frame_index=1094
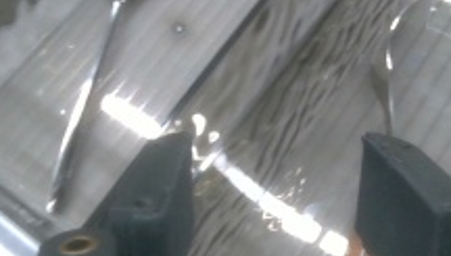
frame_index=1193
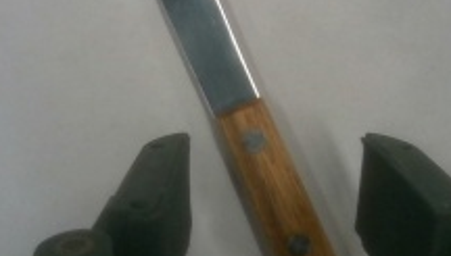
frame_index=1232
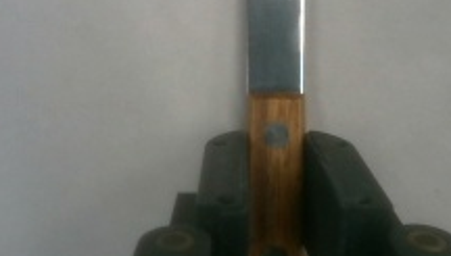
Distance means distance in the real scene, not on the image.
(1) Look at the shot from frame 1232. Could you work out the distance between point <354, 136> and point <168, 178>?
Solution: ~4.8 centimeters
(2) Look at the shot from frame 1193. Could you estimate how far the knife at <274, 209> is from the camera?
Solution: ~11.2 centimeters
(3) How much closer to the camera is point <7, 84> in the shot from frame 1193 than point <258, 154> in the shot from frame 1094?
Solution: 5.6 centimeters
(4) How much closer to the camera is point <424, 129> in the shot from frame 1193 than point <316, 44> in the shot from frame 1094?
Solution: 5.3 centimeters
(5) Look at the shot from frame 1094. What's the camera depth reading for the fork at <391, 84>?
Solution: ~23.3 centimeters
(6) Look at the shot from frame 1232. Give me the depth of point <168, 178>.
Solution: ~11.3 centimeters
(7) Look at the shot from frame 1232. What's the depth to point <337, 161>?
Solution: ~8.1 centimeters
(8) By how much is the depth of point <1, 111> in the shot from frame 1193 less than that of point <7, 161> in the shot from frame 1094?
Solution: 12.4 centimeters
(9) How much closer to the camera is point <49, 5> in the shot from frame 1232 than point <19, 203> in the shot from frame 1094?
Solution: 12.4 centimeters
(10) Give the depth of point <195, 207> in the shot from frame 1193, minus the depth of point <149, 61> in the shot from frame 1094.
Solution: -14.3 centimeters
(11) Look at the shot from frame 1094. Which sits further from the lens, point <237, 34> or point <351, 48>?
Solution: point <351, 48>
